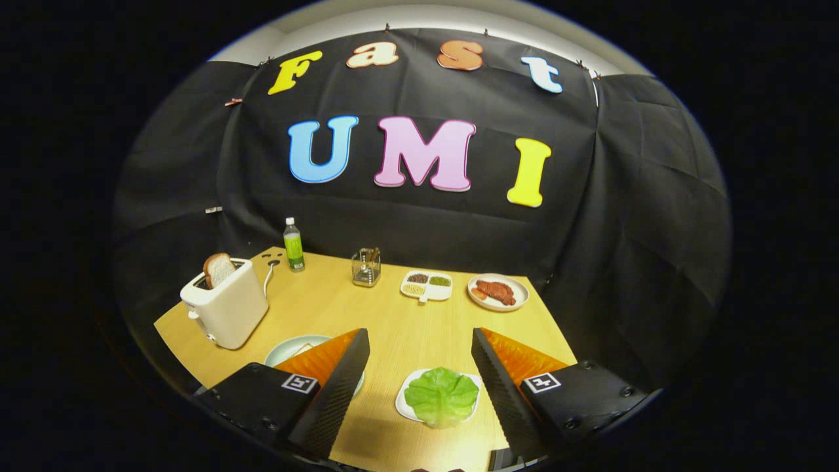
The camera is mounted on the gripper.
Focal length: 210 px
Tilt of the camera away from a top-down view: 71 deg
